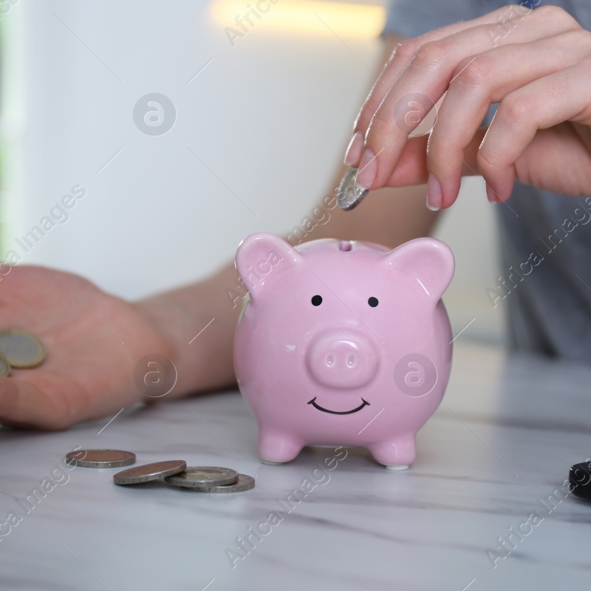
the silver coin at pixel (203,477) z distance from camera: 53.1 cm
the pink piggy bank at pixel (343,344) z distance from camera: 54.6 cm
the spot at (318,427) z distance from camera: 56.2 cm
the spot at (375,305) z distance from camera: 55.7 cm
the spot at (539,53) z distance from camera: 60.2 cm
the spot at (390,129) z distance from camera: 60.2 cm
